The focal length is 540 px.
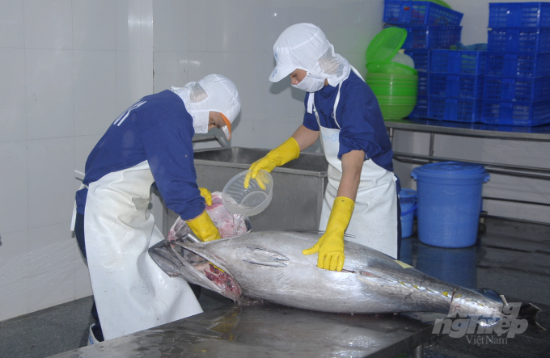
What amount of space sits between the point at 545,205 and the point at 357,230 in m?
3.66

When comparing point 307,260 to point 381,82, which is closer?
point 307,260

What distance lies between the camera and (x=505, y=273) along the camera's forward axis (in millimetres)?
4434

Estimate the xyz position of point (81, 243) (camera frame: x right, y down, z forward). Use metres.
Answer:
(-0.91, 0.30, 2.55)

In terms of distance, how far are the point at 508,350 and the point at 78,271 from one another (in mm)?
2839

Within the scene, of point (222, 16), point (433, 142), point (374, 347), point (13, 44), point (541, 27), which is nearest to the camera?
point (374, 347)

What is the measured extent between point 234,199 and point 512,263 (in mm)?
3051

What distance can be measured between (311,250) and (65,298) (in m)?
2.29

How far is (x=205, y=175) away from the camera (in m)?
3.61

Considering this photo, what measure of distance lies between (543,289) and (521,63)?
2.30m

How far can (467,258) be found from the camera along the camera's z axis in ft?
15.8

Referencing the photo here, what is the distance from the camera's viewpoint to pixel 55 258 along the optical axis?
11.9ft

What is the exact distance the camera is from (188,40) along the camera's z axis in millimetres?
4008

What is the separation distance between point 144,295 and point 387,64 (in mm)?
4107

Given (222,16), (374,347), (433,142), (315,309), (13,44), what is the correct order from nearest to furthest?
(374,347)
(315,309)
(13,44)
(222,16)
(433,142)

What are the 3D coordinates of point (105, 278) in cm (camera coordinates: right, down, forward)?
(-73, 43, 233)

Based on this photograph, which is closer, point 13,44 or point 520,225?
point 13,44

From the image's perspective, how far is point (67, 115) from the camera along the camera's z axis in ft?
11.7

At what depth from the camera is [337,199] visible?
231 cm

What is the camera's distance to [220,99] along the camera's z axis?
241 cm

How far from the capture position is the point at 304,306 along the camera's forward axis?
215cm

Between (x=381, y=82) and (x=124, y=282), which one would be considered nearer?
(x=124, y=282)

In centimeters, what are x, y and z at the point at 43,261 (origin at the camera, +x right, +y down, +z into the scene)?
(-152, 54, 355)
